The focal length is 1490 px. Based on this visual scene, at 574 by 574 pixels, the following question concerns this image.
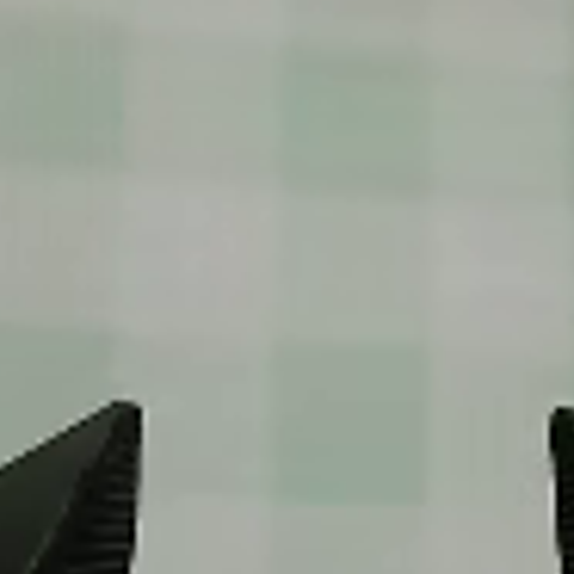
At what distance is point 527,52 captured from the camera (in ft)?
1.289

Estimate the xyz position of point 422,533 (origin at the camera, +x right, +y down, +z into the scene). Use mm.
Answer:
(33, 60, 362)

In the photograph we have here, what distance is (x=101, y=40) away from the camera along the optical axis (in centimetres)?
37.4

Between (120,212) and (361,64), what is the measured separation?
0.074 m

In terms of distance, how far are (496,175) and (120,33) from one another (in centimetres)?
10.3

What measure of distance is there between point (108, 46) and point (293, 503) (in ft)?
0.402

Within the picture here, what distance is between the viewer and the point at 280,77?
0.380 m

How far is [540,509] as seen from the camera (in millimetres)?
368

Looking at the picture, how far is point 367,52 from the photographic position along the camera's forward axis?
0.385 metres

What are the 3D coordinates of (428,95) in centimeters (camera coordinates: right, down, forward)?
(3.7, -5.0, 38.6)

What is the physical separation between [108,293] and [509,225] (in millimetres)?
104

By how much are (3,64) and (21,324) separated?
65 millimetres

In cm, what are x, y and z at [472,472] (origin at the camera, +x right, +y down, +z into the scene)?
(4.6, 4.6, 36.7)

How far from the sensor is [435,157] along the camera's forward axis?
383 millimetres

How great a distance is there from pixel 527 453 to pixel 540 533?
0.065ft

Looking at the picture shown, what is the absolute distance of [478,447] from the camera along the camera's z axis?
36.9 centimetres

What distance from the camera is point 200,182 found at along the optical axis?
0.371m

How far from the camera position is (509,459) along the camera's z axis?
0.369 metres
